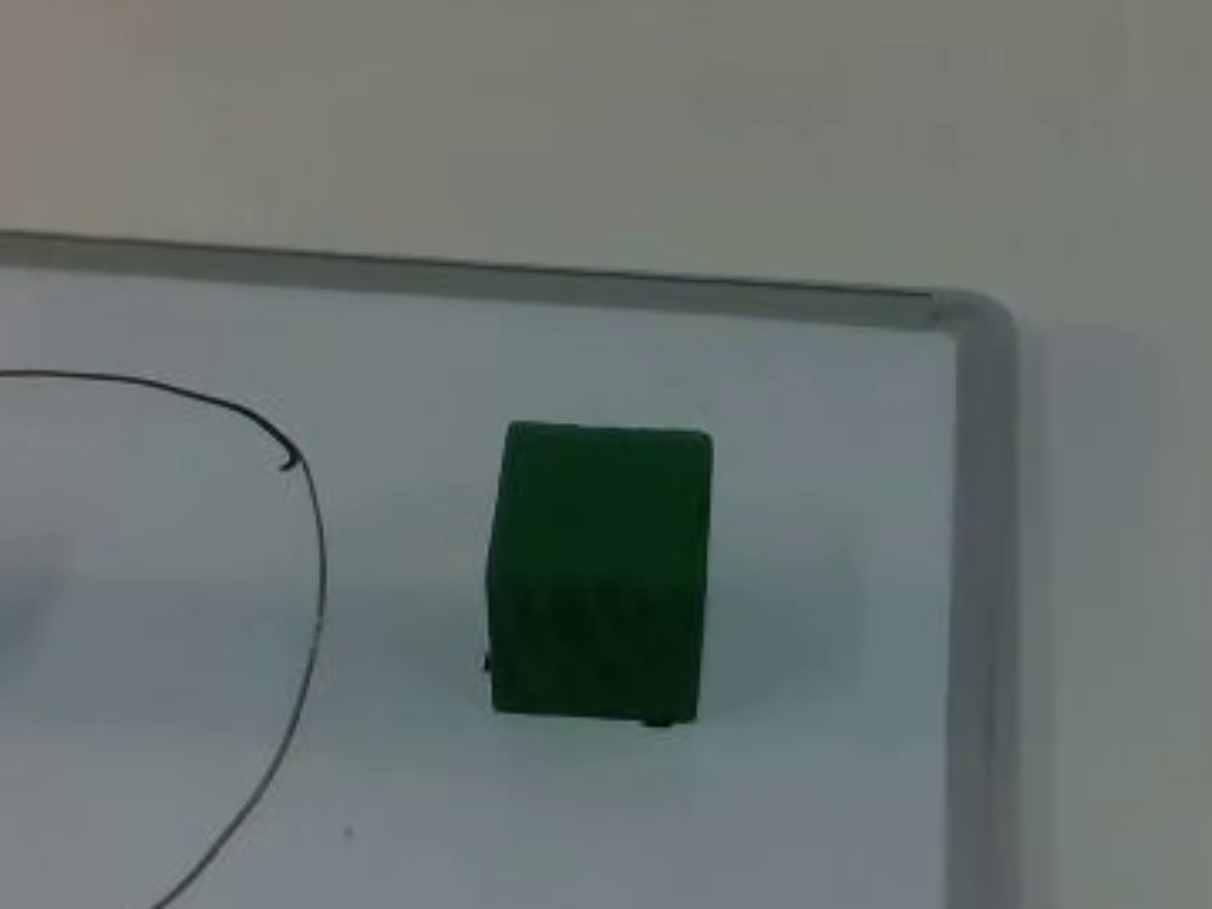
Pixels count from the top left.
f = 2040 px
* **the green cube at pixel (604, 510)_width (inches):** 1.9
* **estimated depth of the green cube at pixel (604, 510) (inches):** 18.1
